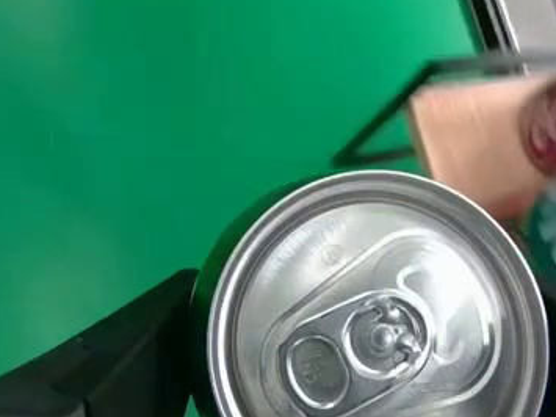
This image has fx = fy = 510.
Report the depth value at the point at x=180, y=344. Approx. 9.0 centimetres
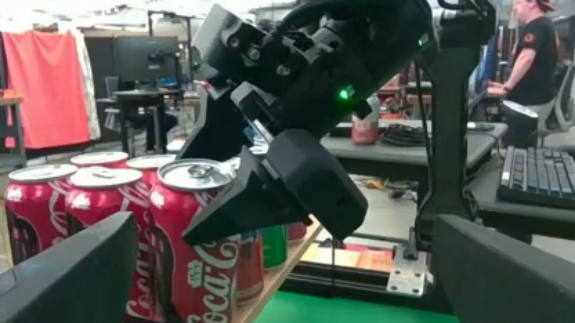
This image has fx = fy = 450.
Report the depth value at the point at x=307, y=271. Approx. 74.4 centimetres
